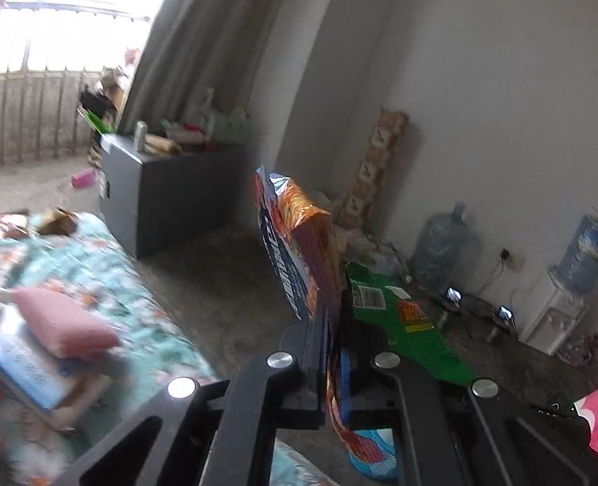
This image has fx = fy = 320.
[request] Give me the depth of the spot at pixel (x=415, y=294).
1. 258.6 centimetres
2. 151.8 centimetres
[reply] 2
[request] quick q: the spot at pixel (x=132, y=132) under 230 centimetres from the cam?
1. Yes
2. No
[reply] 1
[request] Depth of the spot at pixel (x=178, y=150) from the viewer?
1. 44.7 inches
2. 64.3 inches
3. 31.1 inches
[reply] 1
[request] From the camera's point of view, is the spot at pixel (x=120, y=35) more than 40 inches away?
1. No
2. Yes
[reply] 2
